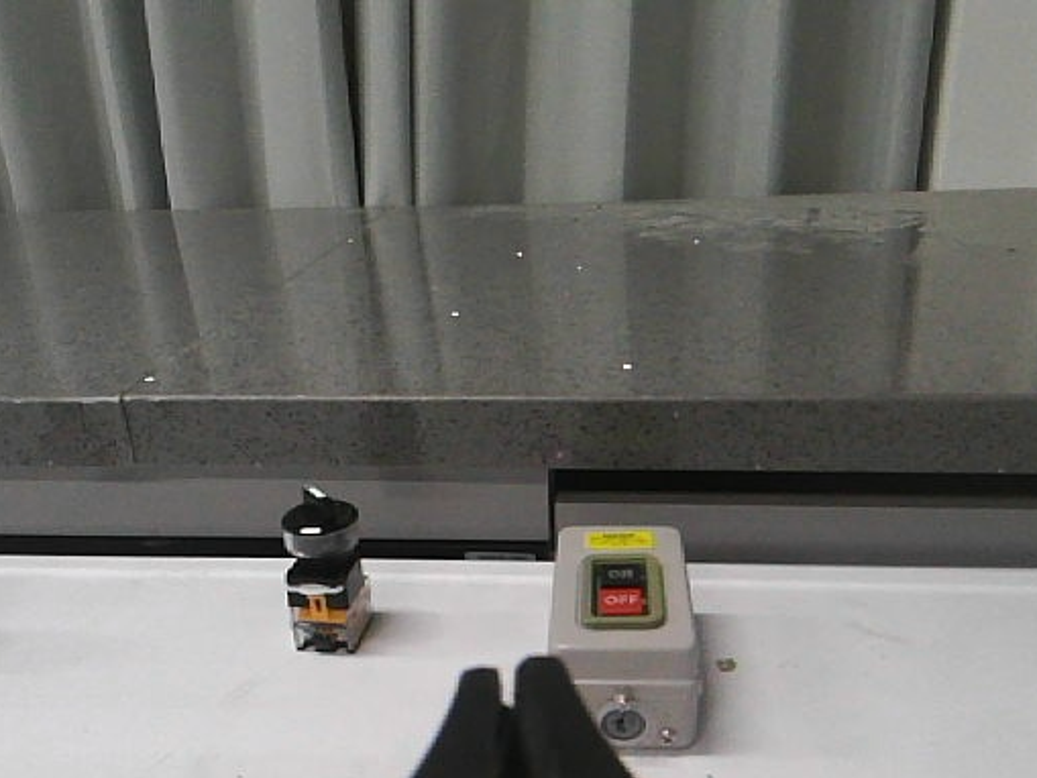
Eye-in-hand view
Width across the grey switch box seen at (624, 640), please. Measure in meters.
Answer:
about 0.055 m
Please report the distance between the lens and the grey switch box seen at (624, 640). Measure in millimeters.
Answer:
about 381 mm
